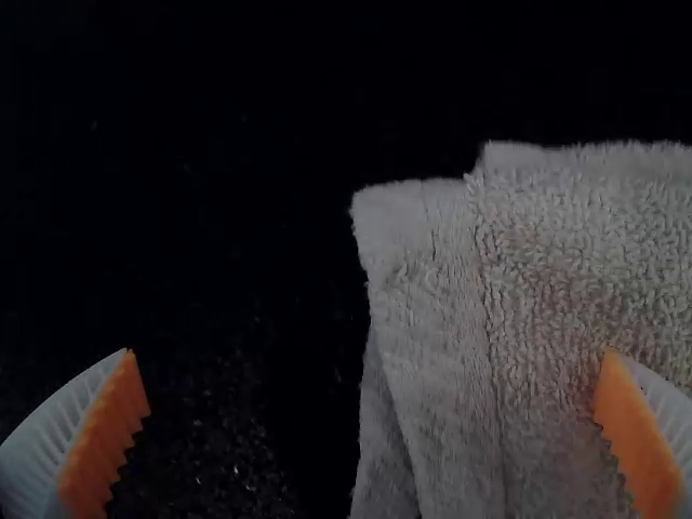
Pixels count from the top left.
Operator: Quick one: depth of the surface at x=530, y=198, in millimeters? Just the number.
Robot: 131
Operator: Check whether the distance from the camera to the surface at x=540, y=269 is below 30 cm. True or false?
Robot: True.
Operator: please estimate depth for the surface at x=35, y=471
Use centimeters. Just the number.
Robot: 8
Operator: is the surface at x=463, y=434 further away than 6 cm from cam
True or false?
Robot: True.
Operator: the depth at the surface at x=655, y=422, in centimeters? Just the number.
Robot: 9
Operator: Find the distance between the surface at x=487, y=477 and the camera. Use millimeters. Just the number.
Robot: 120
